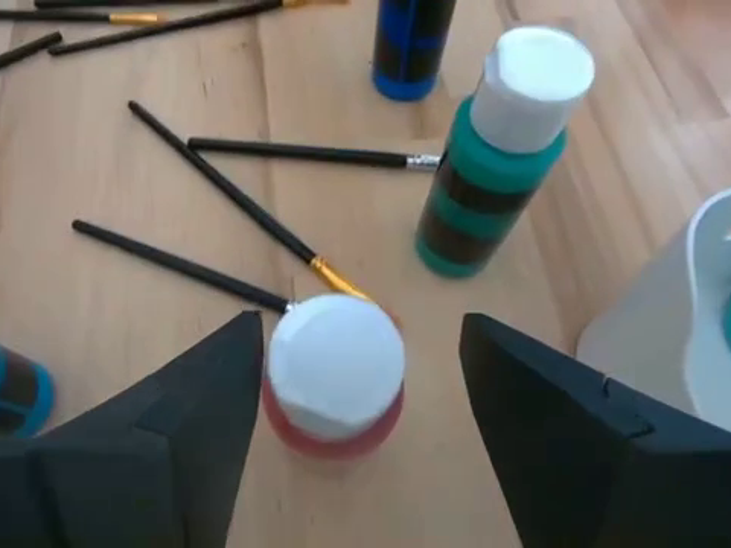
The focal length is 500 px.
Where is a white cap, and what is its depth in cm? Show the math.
Position in the image: (335, 366)
Endpoints: (305, 302), (368, 427)
Size in pixels = √((368 - 305)² + (427 - 302)²) = 140 px
Actual size ≈ 2.6 cm
Depth = focal length · actual size / size in pixels = 500 · 2.6 / 140 = 9.3 cm
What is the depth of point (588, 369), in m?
0.078
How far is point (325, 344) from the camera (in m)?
0.094
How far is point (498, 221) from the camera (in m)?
0.168
